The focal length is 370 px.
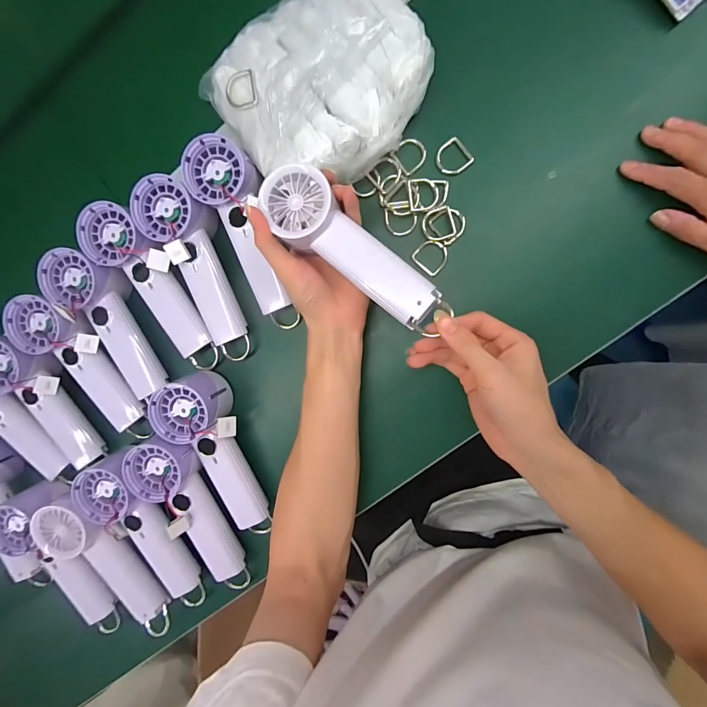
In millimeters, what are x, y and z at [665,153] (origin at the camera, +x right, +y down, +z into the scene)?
(282, -181, 331)

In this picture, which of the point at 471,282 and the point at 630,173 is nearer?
the point at 630,173

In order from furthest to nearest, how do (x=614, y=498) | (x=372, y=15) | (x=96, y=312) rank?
1. (x=96, y=312)
2. (x=372, y=15)
3. (x=614, y=498)

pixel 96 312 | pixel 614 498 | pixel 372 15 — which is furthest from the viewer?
pixel 96 312

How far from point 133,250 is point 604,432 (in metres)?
0.776

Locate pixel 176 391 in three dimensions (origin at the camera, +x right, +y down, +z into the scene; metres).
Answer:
(-0.177, 0.039, 0.368)

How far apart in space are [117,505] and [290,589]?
0.203m

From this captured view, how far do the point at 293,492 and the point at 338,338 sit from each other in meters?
0.153

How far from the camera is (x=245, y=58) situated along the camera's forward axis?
0.358 meters

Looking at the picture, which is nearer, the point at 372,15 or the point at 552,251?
the point at 372,15

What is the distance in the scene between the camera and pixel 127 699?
67.1 centimetres

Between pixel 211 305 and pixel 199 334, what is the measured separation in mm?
35

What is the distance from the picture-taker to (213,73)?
1.206 feet

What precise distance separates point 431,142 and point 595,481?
14.12 inches

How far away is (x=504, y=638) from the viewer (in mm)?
260

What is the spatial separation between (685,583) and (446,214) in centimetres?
36.0

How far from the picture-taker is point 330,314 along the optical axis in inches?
13.24

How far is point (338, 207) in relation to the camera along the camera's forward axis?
320 mm

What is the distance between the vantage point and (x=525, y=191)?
396mm

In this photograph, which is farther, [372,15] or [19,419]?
[19,419]

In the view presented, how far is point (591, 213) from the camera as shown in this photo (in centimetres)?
37.1

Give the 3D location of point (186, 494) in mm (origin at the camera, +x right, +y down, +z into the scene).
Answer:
(-174, 147, 383)

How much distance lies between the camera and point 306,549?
0.331 metres
